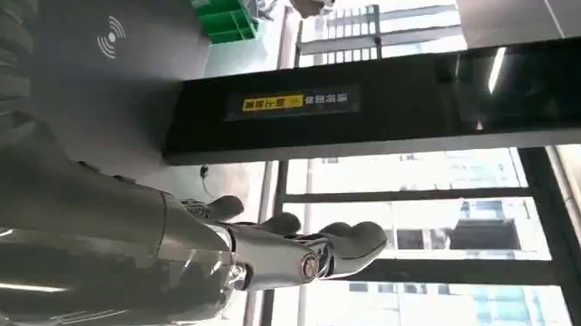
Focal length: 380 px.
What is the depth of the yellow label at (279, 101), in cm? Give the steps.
Actual span: about 9.5 cm
Edge pixels: (242, 105), (304, 100)
Span in the image = sqrt((304 - 242)^2 + (105 - 100)^2) = 62 px
Depth = focal length * actual span / span in the image = 380 * 9.5 / 62 = 58.2 cm
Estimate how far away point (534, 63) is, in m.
0.502
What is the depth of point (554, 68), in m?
0.491
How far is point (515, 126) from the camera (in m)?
0.459
